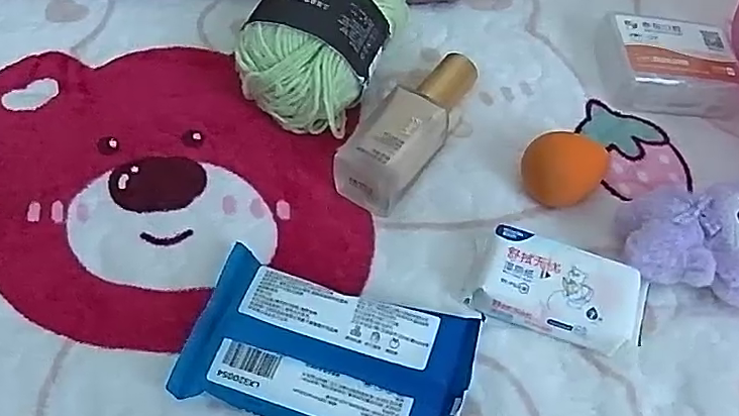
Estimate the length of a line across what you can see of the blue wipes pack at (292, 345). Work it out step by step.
Actual span ≈ 12.7 cm
Opposite edges: (201, 314), (461, 402)
Span in the image = √((461 - 201)² + (402 - 314)²) = 274 px
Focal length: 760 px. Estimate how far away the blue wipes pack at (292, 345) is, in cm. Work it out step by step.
Depth = focal length · actual span / span in the image = 760 · 12.7 / 274 = 35.2 cm
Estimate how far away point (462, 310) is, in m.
0.364
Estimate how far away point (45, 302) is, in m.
0.379
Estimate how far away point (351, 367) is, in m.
0.335
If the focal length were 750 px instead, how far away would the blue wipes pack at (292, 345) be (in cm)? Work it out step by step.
Depth = focal length · actual span / span in the image = 750 · 12.7 / 274 = 34.8 cm
